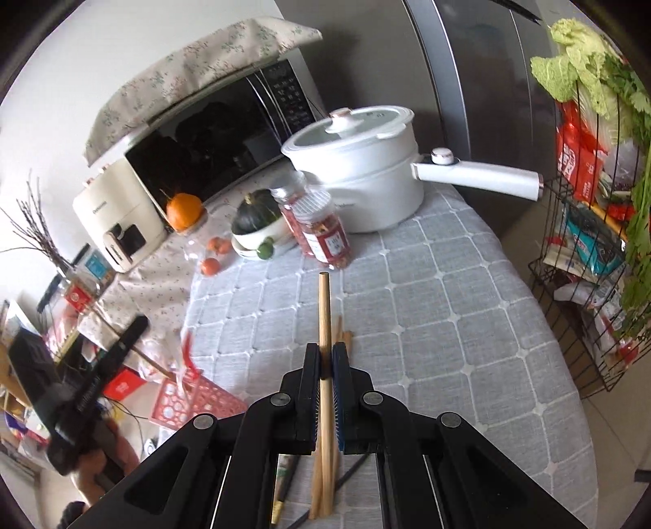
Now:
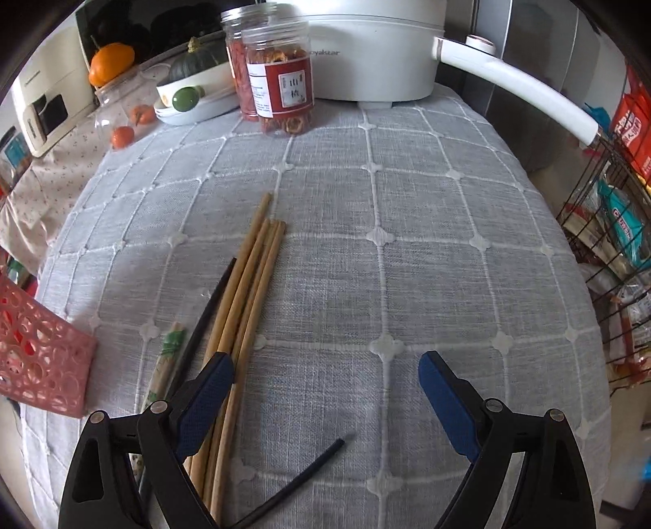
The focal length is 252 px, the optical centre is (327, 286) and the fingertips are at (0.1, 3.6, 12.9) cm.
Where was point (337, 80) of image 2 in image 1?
[359, 220]
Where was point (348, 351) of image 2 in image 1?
[388, 387]
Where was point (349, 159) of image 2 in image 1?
[378, 283]
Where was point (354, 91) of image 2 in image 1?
[372, 224]
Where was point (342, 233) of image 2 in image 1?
[380, 332]
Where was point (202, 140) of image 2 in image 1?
[281, 275]
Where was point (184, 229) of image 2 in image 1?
[295, 340]
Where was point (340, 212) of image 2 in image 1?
[378, 320]
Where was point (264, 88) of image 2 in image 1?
[318, 247]
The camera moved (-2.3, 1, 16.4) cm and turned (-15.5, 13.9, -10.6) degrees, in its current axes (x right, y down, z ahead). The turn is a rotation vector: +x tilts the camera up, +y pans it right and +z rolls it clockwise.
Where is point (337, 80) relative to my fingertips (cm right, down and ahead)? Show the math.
Match in image 1: (359, 220)
Lens distortion: too large to triangulate
Estimated depth ≈ 20.1 cm
Right of the camera ≈ 1.1 cm
Down from the camera ≈ -22.0 cm
From the fingertips = (right, down, depth) − fingertips = (1.1, -22.0, 20.1) − (0.1, 3.6, 12.9) = (1.0, -25.6, 7.2) cm
If I closed now, would that point be between the fingertips? no
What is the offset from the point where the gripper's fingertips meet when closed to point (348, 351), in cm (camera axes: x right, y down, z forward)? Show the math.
Match in image 1: (388, 387)
Lens distortion: too large to triangulate
Estimated depth ≈ 12.2 cm
Right of the camera = (x − centre x) × depth / focal length = (348 − 327) × 12.2 / 252 = 1.0 cm
Down from the camera = (y − centre y) × depth / focal length = (351 − 286) × 12.2 / 252 = 3.1 cm
From the fingertips = (right, down, depth) − fingertips = (1.0, 3.1, 12.2) − (0.1, 3.6, 12.9) = (0.9, -0.5, -0.7) cm
If I closed now, would that point be between the fingertips? yes
